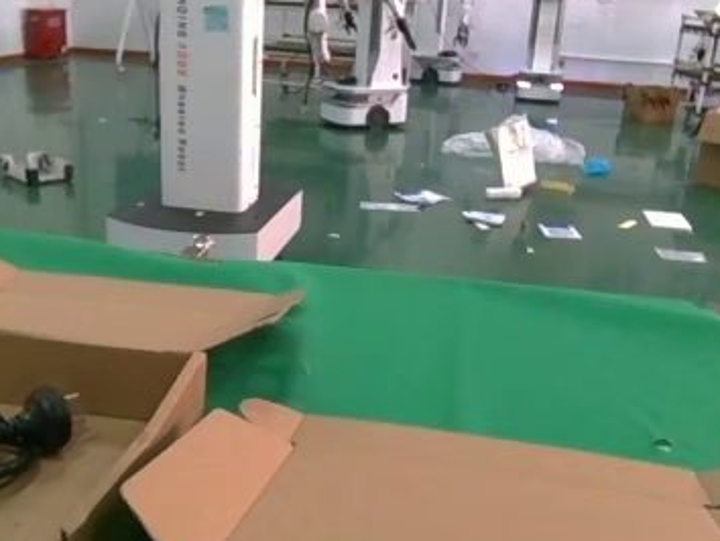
Who's farther from the camera here, the spot at column 651, row 430 or the spot at column 45, row 100?

The spot at column 45, row 100

how far is it the spot at column 45, row 100 to the spot at column 180, row 202

3.77 m

Depth reading at the spot at column 180, row 202?

2.69 m

Can you tell how far the spot at column 544, row 200 is from the camera?

4.19 m

Find the distance between the spot at column 605, row 503 and the spot at column 588, row 159.

4.75 m

